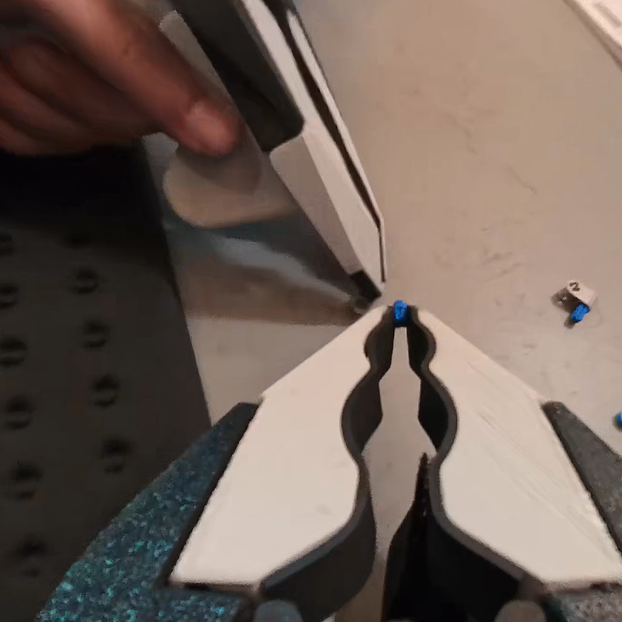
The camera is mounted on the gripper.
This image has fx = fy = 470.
Is point [225, 179] nearer the camera than point [167, 285], or is it the reverse? Return JSON.
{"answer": "point [225, 179]"}
Looking at this photo, what's the depth of point [464, 219] (cm)? Return JSON.
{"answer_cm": 21.6}
What's the straight distance from point [167, 285] over to point [225, 179] (cm)? Return JSON.
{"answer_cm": 4.9}
What's the distance from my viewpoint to point [501, 94] (cm)? Return JSON.
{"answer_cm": 25.5}
Could you tell me how far apart point [464, 219] and point [501, 94] really are (cm)? Return JSON.
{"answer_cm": 9.1}
Which is closer: point [288, 74], point [277, 279]? Return JSON.
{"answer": "point [288, 74]"}
How far away from the viewer does point [342, 230] sit (cm)? Return JSON.
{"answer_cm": 16.2}
In three-dimensional space, how far apart are point [277, 279] and point [342, 230] (cm)? Return JSON.
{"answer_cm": 5.0}
